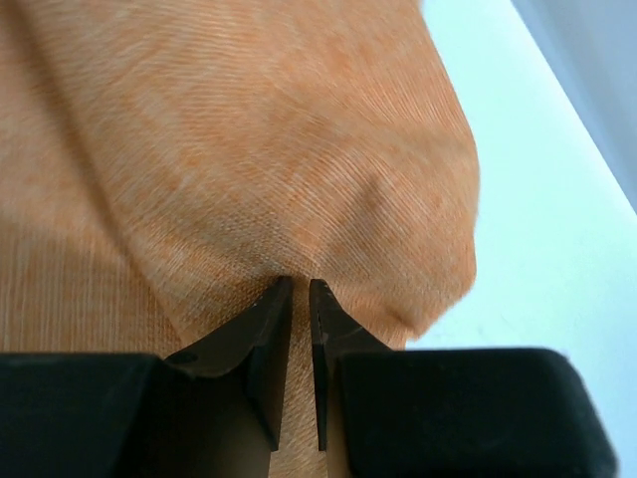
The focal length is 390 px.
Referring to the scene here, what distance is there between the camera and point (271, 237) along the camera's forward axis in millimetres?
134

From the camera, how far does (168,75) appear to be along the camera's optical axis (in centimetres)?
12.3

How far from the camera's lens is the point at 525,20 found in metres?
0.266

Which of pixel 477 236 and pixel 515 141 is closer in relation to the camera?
pixel 477 236

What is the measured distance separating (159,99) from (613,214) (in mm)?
397

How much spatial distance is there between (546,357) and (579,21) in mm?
322

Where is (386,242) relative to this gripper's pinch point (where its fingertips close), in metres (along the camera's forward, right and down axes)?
(0.003, 0.031, -0.017)

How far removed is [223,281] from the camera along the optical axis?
0.435 ft

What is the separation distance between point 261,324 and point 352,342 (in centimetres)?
2.5

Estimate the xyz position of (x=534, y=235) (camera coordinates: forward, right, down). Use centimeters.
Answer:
(27.1, 15.0, -0.6)

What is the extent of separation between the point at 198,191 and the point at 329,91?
68mm

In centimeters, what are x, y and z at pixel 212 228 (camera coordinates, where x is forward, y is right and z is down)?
(12.9, -3.6, -0.5)

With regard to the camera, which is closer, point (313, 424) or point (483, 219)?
point (313, 424)

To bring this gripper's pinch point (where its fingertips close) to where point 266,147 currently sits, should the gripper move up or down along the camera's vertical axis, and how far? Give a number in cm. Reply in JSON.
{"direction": "up", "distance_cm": 5.0}

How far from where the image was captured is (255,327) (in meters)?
0.095

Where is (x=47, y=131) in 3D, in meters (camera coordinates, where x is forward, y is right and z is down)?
(0.113, -0.080, -0.033)

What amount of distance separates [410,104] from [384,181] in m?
0.052

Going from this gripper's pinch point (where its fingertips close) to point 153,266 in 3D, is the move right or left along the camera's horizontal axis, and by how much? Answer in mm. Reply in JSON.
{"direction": "left", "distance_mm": 48}

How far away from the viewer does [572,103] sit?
1.003 feet

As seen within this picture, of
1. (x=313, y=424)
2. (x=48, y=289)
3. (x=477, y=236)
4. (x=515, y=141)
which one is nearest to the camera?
(x=48, y=289)

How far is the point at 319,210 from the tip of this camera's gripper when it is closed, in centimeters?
3.0

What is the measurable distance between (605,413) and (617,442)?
38 mm

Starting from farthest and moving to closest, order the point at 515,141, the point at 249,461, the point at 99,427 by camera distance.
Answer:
the point at 515,141 → the point at 249,461 → the point at 99,427

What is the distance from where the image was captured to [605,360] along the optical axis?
0.343 meters

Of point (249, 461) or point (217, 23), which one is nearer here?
point (249, 461)

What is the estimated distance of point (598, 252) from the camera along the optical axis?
33.6 cm

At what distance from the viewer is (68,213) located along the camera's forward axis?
4.56 inches
